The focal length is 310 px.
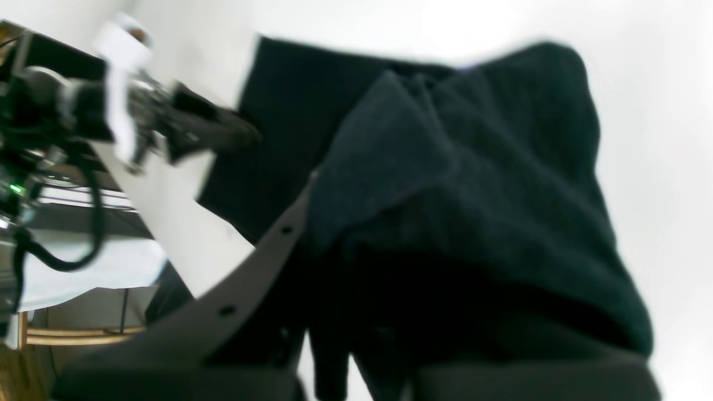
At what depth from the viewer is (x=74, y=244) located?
865mm

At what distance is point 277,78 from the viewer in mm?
343

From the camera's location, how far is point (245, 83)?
1.209 ft

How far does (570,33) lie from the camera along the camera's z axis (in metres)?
0.22

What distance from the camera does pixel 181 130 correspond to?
0.30 meters

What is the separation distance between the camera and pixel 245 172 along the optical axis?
0.35 m

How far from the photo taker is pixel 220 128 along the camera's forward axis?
324 millimetres

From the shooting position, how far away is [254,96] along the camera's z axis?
35.7 cm

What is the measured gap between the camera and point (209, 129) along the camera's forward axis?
0.32 metres
